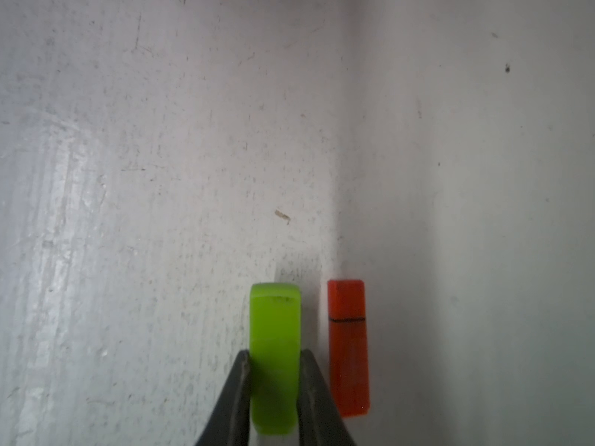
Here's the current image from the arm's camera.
- Estimate how far the lime-green cover at 276,348 lies from the capped orange drive at 348,348 in the physical scene.
(A) 4.3 cm
(B) 6.1 cm
- A
- From the camera, how far is the capped orange drive at 348,348?
(A) 2.4 cm
(B) 1.1 cm
(C) 5.4 cm
(D) 11.8 cm
- D
- Not the pixel distance, the real one: how far is the surface at 244,249 from the surface at 350,42?
(A) 7.1 cm
(B) 3.9 cm
(C) 2.2 cm
(D) 12.8 cm
- D
- How far off is the surface at 129,75 from the surface at 14,112?
(A) 19.6 cm
(B) 9.6 cm
(C) 4.7 cm
- C
- Compute the depth of the lime-green cover at 276,348 in camera coordinates.
(A) 21.9 cm
(B) 8.9 cm
(C) 14.0 cm
(D) 5.7 cm
- B
